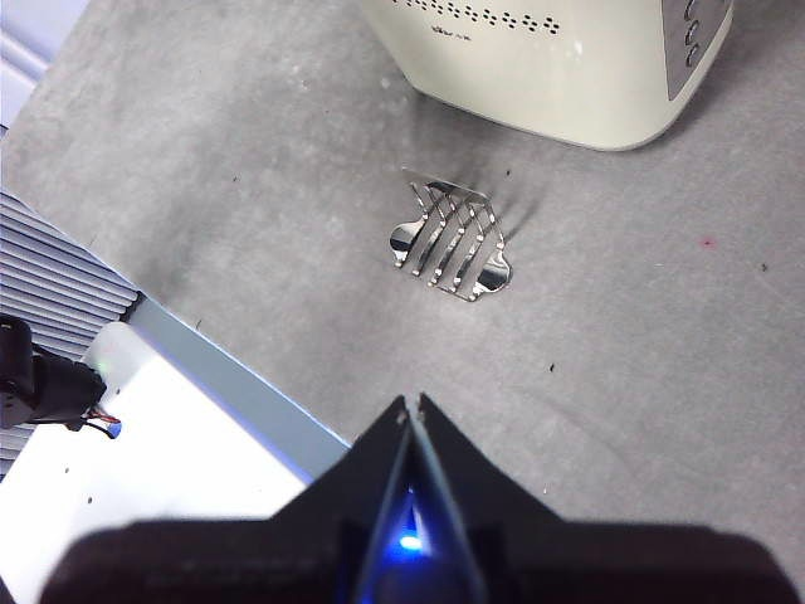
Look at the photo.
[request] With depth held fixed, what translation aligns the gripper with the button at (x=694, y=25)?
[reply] About 169 millimeters right and 102 millimeters up.
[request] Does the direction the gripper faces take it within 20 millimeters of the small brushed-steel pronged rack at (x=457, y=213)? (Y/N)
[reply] N
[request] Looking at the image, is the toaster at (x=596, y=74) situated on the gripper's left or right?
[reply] right
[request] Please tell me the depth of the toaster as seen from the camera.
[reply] About 342 millimeters.
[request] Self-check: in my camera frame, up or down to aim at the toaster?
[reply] The answer is up.
